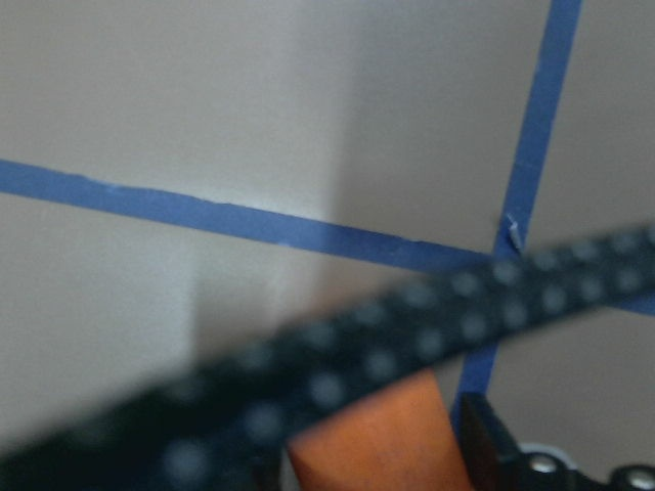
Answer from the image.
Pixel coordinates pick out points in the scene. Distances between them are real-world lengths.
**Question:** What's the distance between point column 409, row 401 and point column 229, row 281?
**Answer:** Around 3 inches.

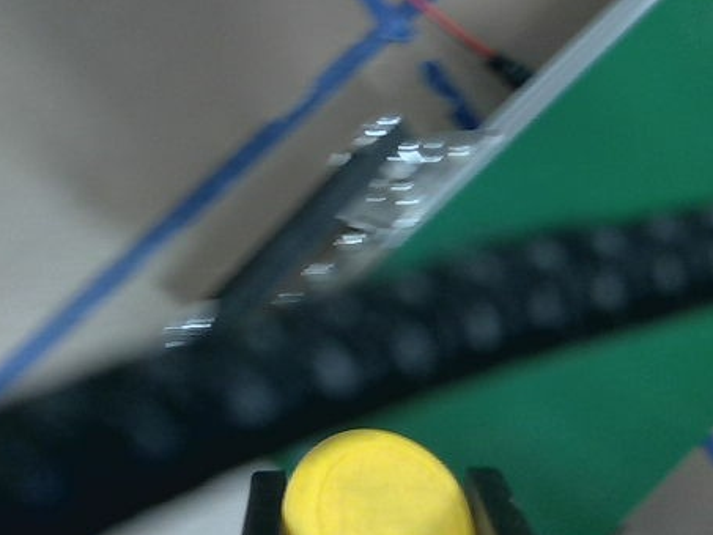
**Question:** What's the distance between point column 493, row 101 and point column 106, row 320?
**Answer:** Around 7 inches.

